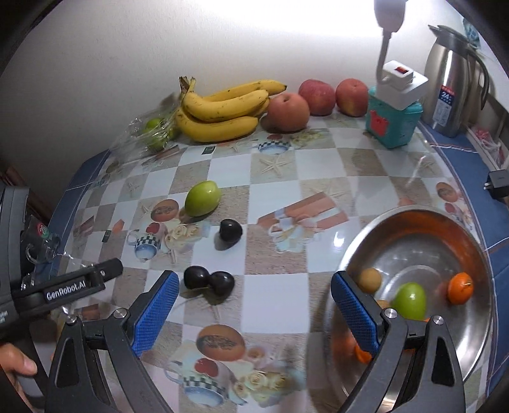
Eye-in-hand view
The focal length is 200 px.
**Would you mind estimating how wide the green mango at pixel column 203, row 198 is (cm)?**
roughly 5.4 cm

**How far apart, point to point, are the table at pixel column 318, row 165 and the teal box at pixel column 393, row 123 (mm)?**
roughly 146 mm

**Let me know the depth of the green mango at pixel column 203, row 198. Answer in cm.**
roughly 23.0 cm

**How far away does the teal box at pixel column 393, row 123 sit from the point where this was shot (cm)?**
roughly 21.3 cm

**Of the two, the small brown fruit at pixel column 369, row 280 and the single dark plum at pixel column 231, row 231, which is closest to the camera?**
the small brown fruit

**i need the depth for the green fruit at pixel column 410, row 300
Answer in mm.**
roughly 120 mm

